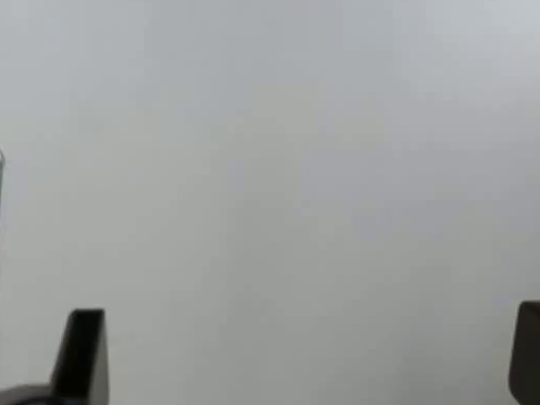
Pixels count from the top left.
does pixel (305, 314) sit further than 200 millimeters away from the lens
Yes
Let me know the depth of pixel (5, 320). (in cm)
Around 38.7 centimeters.
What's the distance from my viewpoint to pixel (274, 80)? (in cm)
Roughly 40.2 centimeters from the viewpoint.
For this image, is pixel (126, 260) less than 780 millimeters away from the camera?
Yes
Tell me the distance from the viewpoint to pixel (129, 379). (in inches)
About 16.0 inches.
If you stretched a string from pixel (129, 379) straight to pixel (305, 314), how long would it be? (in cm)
Looks like 10.4 centimeters.
